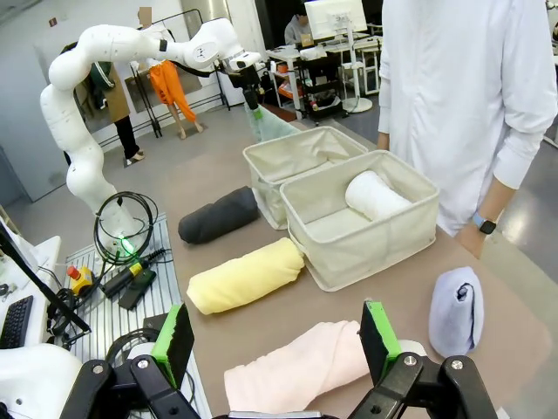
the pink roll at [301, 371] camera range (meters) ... 0.42
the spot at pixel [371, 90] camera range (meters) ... 3.64
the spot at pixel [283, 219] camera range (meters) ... 0.76
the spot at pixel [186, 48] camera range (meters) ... 0.80
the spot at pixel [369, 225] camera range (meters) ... 0.53
